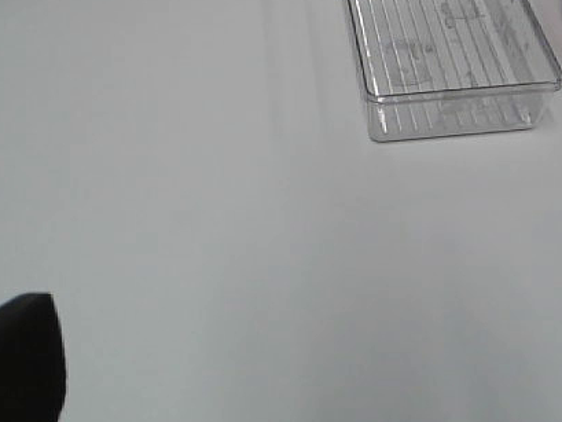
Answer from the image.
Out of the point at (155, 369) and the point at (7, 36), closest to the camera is the point at (155, 369).
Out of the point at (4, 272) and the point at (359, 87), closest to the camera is the point at (4, 272).
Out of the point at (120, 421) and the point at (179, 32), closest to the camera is the point at (120, 421).
